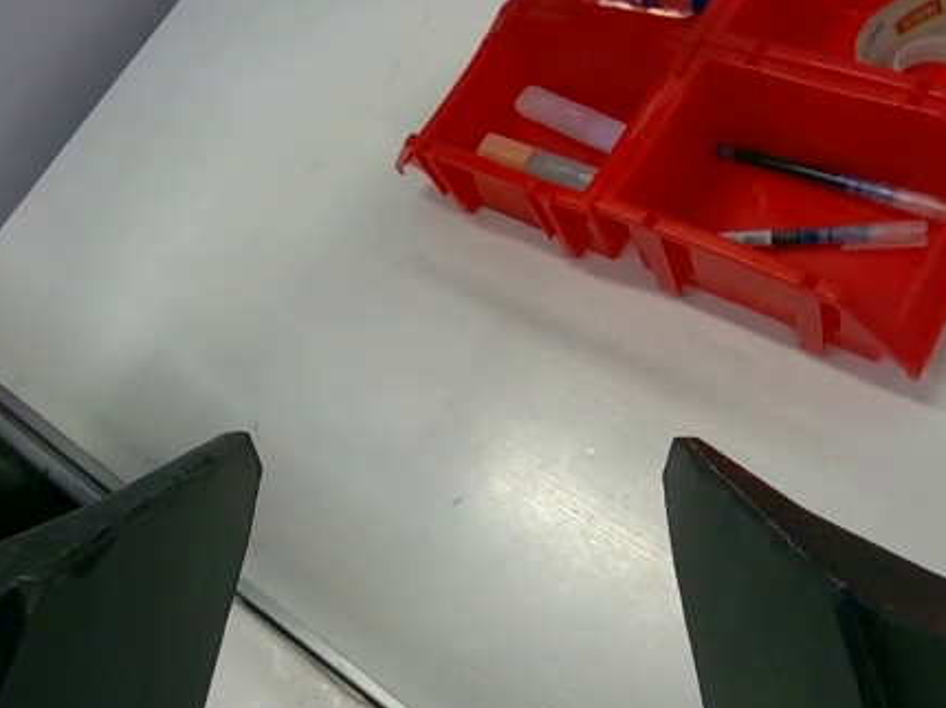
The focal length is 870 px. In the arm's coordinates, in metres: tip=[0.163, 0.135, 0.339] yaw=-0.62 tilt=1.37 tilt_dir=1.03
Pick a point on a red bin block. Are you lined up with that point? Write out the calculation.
Red bin block: pixel (826, 308)
Going straight down, the gripper lands at: (725, 674)
Offset right in the picture: about 0.074 m
Offset up in the picture: about 0.157 m
Picture right, in the arm's axes = (cos(yaw), sin(yaw)) = (cos(-0.62), sin(-0.62)) = (0.814, -0.581)
Picture up, in the arm's axes = (-sin(yaw), cos(yaw)) = (0.581, 0.814)
Move = offset right * picture right + offset up * picture up = 0.074 * (0.814, -0.581) + 0.157 * (0.581, 0.814) = (0.151, 0.085) m
Goal = tip + move = (0.163, 0.135) + (0.151, 0.085) = (0.314, 0.220) m
Length of the move = sqrt(0.151^2 + 0.085^2) = 0.173 m
Lined up (within 0.02 m)? 0.173 >= 0.02, so no
